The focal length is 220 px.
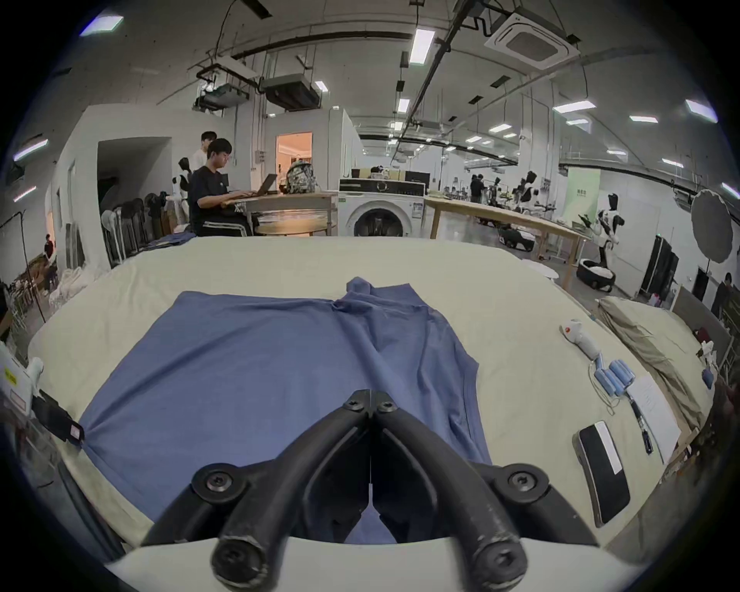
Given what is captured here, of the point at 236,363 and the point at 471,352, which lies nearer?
the point at 236,363

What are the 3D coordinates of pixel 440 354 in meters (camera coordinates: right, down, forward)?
(0.110, 0.091, 0.322)

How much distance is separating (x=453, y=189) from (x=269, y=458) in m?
8.24

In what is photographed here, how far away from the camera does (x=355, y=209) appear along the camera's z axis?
142.1cm

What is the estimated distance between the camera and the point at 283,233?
1610 millimetres

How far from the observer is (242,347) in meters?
0.33

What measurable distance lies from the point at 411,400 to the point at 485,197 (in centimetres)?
760.4

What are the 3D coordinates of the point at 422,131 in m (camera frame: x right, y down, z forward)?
(1.939, -6.090, 6.494)

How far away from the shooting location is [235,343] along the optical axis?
1.082ft

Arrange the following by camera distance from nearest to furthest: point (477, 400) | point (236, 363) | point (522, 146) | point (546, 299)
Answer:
point (477, 400)
point (236, 363)
point (546, 299)
point (522, 146)

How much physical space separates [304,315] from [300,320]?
0.058 feet

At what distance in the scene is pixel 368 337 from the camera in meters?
0.36

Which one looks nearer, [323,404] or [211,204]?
[323,404]

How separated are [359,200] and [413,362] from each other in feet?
4.29

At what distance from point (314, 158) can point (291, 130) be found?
116.1cm

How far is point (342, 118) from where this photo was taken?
4.78 meters

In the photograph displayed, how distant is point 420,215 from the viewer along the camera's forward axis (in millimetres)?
1426

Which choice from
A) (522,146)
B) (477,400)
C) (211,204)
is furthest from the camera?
(522,146)

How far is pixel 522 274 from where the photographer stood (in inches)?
28.00

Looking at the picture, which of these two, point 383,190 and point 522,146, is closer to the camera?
point 383,190

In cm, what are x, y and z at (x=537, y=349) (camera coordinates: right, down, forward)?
(33.9, 10.8, 34.9)

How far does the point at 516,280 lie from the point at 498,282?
0.10 meters

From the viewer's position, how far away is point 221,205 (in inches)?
55.72
